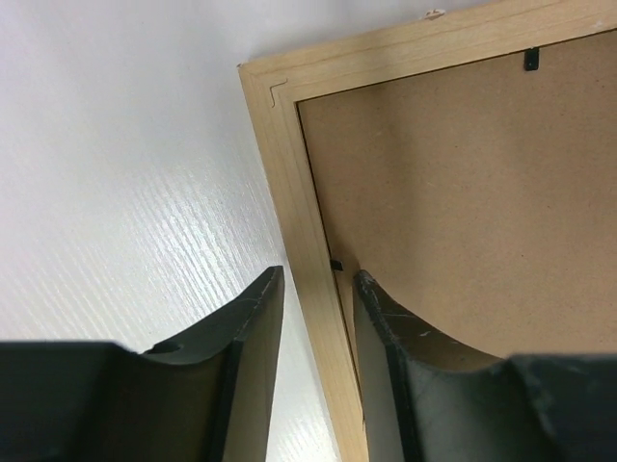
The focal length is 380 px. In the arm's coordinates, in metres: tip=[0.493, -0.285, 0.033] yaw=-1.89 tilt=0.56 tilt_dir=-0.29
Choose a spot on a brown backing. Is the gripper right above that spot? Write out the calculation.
Brown backing: pixel (466, 178)
Going straight down, the gripper lands at: (316, 276)
Gap right in the image ≈ 0.057 m
Gap up in the image ≈ 0.039 m
Image right, in the arm's axes = (cos(yaw), sin(yaw)) = (cos(-1.89), sin(-1.89)) = (-0.314, -0.949)
Image up, in the arm's axes = (-sin(yaw), cos(yaw)) = (0.949, -0.314)
Move = gap right · image right + gap up · image up = 0.057 · (-0.314, -0.949) + 0.039 · (0.949, -0.314) = (0.019, -0.066) m
Goal = tip + move = (0.493, -0.285) + (0.019, -0.066) = (0.512, -0.351) m
Length of the move = √(0.019² + (-0.066)²) = 0.069 m
Lined up (within 0.02 m)? 0.069 ≥ 0.02, so no
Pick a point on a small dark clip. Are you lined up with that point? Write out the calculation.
Small dark clip: pixel (532, 55)
Going straight down, the gripper lands at: (316, 276)
Gap right in the image ≈ 0.073 m
Gap up in the image ≈ 0.080 m
Image right, in the arm's axes = (cos(yaw), sin(yaw)) = (cos(-1.89), sin(-1.89)) = (-0.314, -0.949)
Image up, in the arm's axes = (-sin(yaw), cos(yaw)) = (0.949, -0.314)
Move = gap right · image right + gap up · image up = 0.073 · (-0.314, -0.949) + 0.080 · (0.949, -0.314) = (0.053, -0.094) m
Goal = tip + move = (0.493, -0.285) + (0.053, -0.094) = (0.546, -0.379) m
Length of the move = √(0.053² + (-0.094)²) = 0.108 m
Lined up (within 0.02 m)? 0.108 ≥ 0.02, so no
